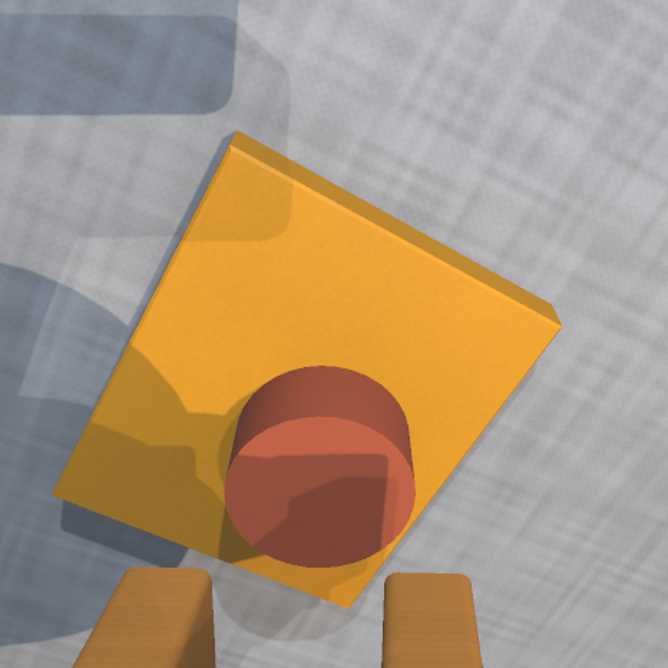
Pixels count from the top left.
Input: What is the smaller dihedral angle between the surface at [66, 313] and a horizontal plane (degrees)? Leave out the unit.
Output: 0
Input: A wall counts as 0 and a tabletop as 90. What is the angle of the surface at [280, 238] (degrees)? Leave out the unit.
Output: 90
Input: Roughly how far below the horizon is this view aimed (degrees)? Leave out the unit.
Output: 62
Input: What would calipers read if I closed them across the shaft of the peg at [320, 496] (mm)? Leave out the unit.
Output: 28
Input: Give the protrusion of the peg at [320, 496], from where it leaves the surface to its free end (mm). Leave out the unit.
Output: 14
